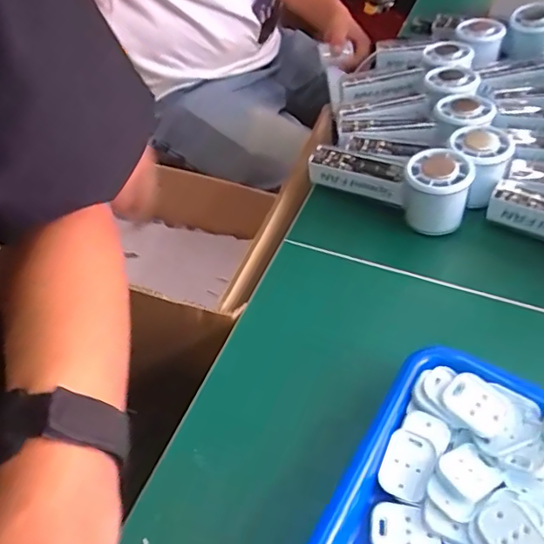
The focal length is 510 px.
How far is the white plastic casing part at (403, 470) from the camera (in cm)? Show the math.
Edge pixels: (419, 436), (396, 498)
Actual span ≈ 4.1 cm
Span in pixels = sqrt((419 - 396)^2 + (498 - 436)^2) = 66 px
Depth = focal length * actual span / span in pixels = 510 * 4.1 / 66 = 31.7 cm
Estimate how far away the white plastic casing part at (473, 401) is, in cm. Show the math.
Edge pixels: (448, 383), (504, 430)
Actual span ≈ 4.6 cm
Span in pixels = sqrt((504 - 448)^2 + (430 - 383)^2) = 73 px
Depth = focal length * actual span / span in pixels = 510 * 4.6 / 73 = 32.1 cm
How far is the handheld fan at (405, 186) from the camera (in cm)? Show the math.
Edge pixels: (308, 175), (475, 179)
Actual span ≈ 15.7 cm
Span in pixels = sqrt((475 - 308)^2 + (179 - 175)^2) = 167 px
Depth = focal length * actual span / span in pixels = 510 * 15.7 / 167 = 47.9 cm
